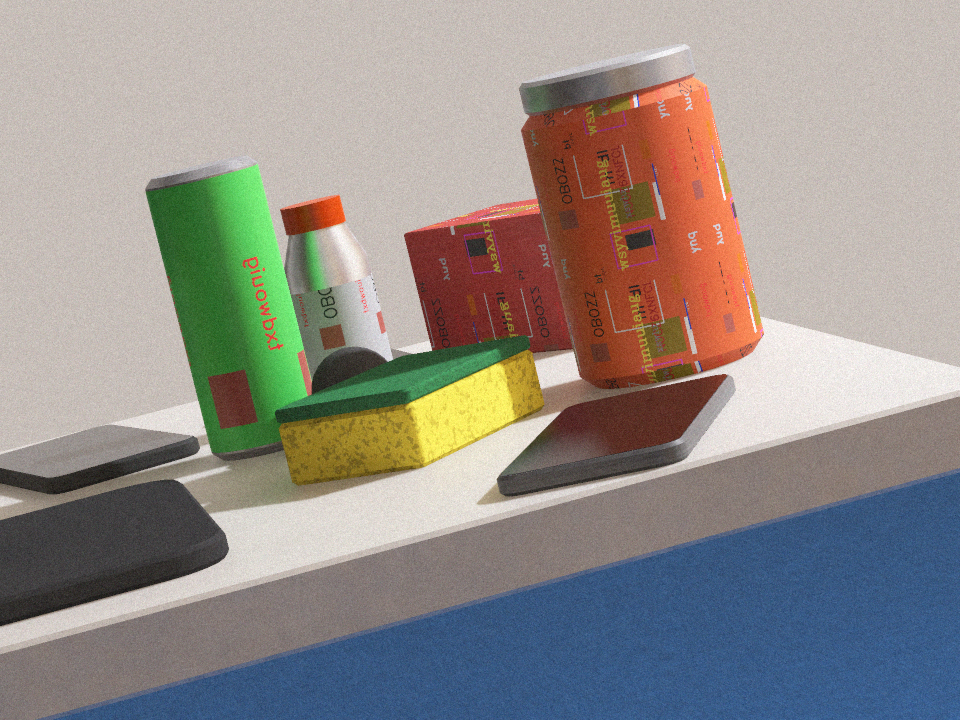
Find which of the sponge located at (x=409, y=411) and the bottle lies farther from the camera. Format: JSON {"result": "bottle"}
